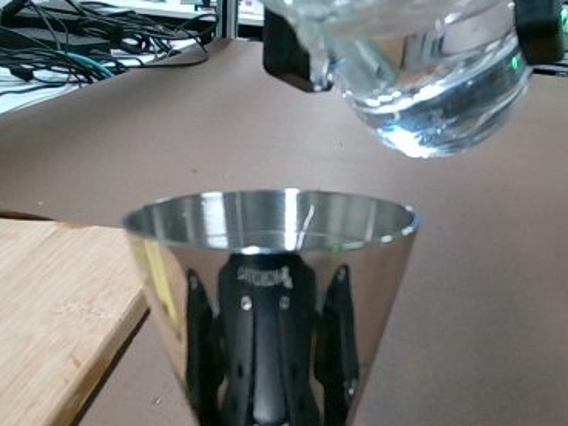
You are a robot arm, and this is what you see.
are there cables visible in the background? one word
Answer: Yes
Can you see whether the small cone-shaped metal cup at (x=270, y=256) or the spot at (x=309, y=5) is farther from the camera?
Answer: the spot at (x=309, y=5)
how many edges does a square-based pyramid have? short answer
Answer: 8 edges
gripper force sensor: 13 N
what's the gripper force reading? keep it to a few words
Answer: 13 N
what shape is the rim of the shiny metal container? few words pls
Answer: round, seen as an oval
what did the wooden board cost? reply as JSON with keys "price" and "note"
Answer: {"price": null, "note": "can't tell the price from a photo"}
